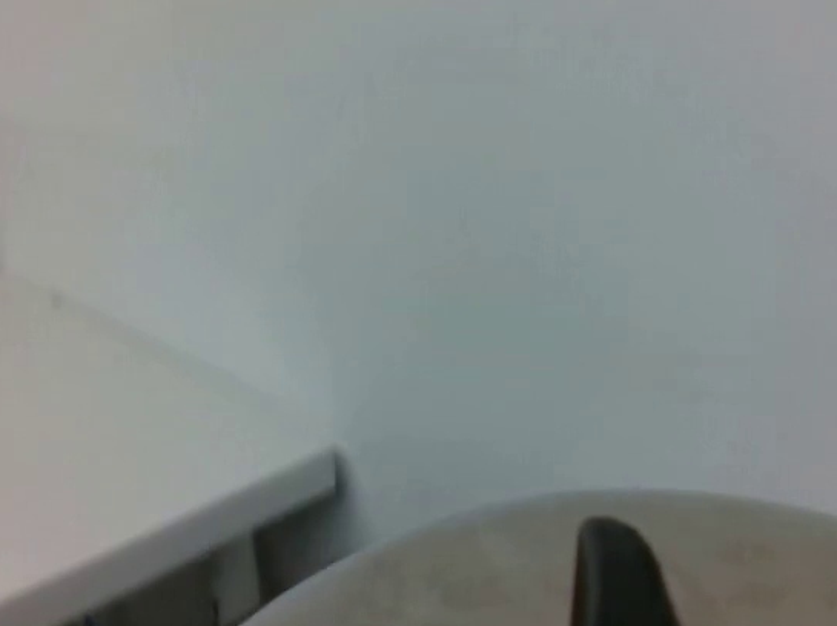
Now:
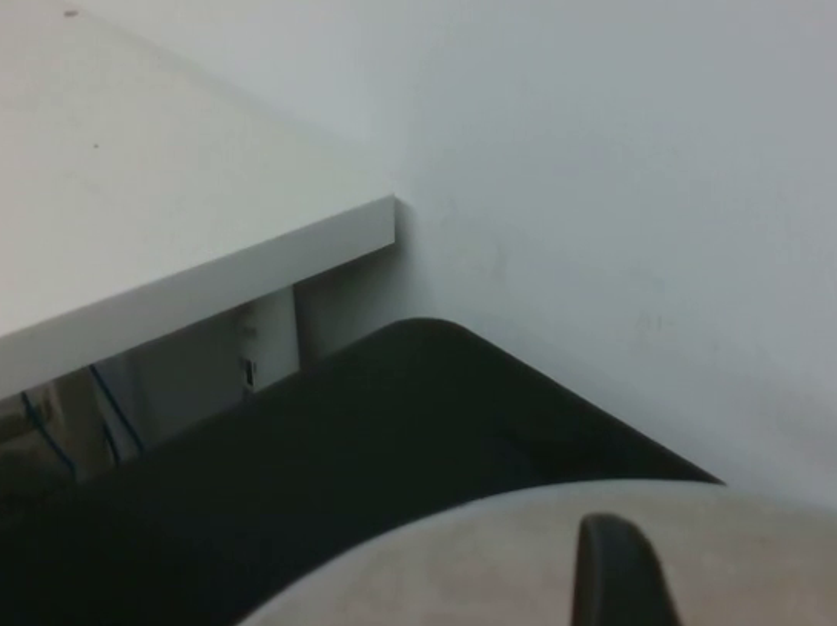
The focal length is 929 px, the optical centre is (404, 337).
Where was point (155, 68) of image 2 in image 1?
[128, 345]
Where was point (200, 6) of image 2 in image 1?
[164, 296]
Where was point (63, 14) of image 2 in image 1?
[50, 305]
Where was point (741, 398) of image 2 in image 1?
hidden
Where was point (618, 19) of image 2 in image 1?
[478, 318]
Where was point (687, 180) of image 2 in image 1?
[545, 435]
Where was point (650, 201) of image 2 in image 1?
[522, 452]
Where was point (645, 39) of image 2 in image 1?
[499, 333]
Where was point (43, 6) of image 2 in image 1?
[31, 293]
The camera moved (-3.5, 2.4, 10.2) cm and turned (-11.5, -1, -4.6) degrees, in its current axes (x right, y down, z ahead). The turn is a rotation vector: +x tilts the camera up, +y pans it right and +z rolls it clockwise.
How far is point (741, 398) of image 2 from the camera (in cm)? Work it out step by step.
In image 1: hidden, so can't triangulate
Estimated depth ≈ 39.5 cm
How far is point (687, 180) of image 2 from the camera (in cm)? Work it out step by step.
In image 1: (545, 435)
Lens distortion: small
With the camera's turn undone = (545, 435) rotated by (11.5, 1, 4.6) degrees = (561, 260)
Parallax in x = 561 − 687 = -126 px
Pixels from centre = 561 − 404 = 157 px
Depth = (focal length × move right − pixels from centre × move ahead) / parallax = (929 × (-3.5) − 157 × 10.2) / (-126) = (-3251.5 − 1601.4) / (-126) = -4852.9 / (-126) = 38.5 cm
